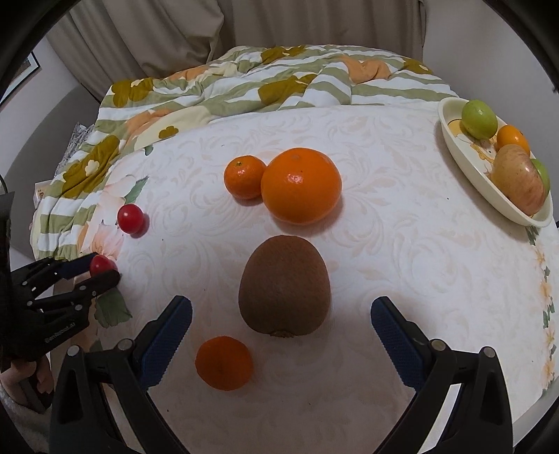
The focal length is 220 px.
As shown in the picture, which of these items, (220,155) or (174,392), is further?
(220,155)

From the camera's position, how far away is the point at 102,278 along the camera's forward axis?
14.8 cm

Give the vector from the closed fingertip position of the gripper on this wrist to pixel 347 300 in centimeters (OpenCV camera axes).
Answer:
(4.3, 0.4, 0.4)

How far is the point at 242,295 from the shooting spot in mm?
115

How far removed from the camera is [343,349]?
121 mm

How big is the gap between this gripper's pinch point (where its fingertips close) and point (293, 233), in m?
0.052

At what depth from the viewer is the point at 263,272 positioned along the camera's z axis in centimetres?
11.3

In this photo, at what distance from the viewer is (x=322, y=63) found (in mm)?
620

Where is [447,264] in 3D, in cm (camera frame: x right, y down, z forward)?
(12.9, 2.0, 12.8)

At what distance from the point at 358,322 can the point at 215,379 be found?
3.78 inches

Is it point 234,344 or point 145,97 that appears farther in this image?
point 145,97

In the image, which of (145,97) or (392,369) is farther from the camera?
(145,97)

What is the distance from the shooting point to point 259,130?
21.9cm

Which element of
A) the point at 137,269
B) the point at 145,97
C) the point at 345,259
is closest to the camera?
the point at 345,259

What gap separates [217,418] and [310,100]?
548 mm

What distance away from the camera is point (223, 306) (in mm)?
146

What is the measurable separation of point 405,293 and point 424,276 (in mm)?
21

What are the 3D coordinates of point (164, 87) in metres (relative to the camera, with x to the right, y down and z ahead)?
(-0.484, -0.631, 0.631)

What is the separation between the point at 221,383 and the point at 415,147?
10.34 inches

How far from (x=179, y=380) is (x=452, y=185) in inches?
11.59

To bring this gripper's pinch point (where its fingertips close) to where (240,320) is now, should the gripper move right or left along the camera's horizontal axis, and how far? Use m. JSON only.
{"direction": "left", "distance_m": 0.029}

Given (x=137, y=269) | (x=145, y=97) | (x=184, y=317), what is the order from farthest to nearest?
(x=145, y=97)
(x=137, y=269)
(x=184, y=317)

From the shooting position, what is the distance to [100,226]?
20.9cm

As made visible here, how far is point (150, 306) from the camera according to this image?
155 millimetres

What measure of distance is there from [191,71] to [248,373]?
108.3cm

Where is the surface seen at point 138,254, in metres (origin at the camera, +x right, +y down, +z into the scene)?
(-0.141, 0.016, 0.179)

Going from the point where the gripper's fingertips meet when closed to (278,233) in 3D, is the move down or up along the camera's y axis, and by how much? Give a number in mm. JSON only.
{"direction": "up", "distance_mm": 40}
